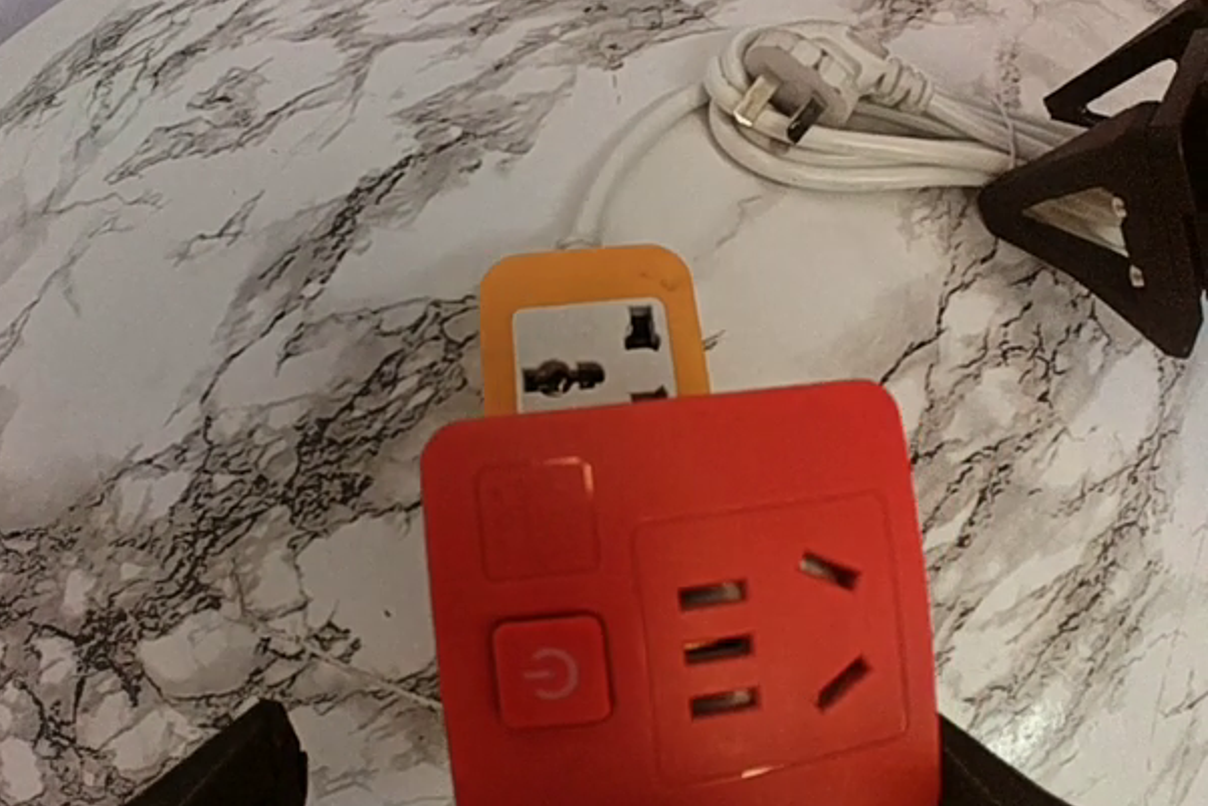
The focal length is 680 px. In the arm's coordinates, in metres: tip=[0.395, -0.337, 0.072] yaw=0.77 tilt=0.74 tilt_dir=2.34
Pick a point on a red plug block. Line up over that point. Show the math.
Red plug block: at (678, 587)
Spot straight below the gripper: (583, 745)
Gap right in the picture: about 0.010 m
Gap up in the picture: about 0.023 m
Picture right, in the arm's axes = (cos(yaw), sin(yaw)) = (cos(0.77), sin(0.77)) = (0.718, 0.696)
Picture up, in the arm's axes = (-sin(yaw), cos(yaw)) = (-0.696, 0.718)
Move = gap right * picture right + gap up * picture up = 0.010 * (0.718, 0.696) + 0.023 * (-0.696, 0.718) = (-0.009, 0.023) m
New position = tip + move = (0.395, -0.337) + (-0.009, 0.023) = (0.386, -0.314) m
Length of the move = sqrt((-0.009)^2 + 0.023^2) = 0.025 m
Already lined up (within 0.02 m)? 0.025 >= 0.02, so no
